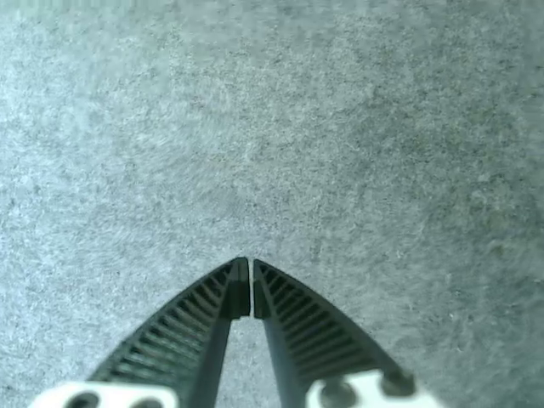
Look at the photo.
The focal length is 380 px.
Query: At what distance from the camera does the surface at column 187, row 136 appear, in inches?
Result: Somewhere near 11.1 inches.
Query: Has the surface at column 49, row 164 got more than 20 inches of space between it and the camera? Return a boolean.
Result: false
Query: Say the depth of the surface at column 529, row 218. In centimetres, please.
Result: I'd estimate 25.4 centimetres.
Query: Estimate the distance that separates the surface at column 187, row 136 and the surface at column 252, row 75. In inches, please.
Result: That's roughly 2.6 inches.
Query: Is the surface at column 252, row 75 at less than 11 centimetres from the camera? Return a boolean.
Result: false
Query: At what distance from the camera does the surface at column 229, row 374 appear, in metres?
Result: That's 0.280 metres.
